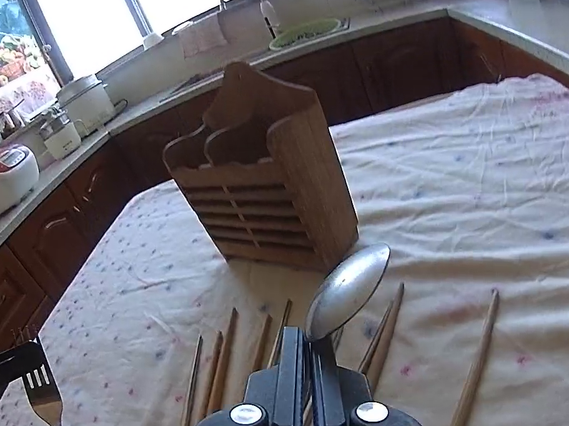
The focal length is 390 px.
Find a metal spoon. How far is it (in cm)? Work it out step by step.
Location: (350, 284)
Edges: (328, 274), (362, 306)
Apparent span = √((362 − 328)² + (306 − 274)²) = 47 px
Physical span ≈ 1.4 cm
Depth = focal length × physical span ÷ apparent span = 390 × 1.4 ÷ 47 = 11.6 cm
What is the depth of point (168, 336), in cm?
34.1
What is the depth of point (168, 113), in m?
1.39
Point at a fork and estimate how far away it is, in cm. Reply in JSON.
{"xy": [41, 386], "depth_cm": 19.6}
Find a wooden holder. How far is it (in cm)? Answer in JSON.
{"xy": [260, 174], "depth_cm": 28.9}
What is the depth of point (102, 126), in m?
1.73
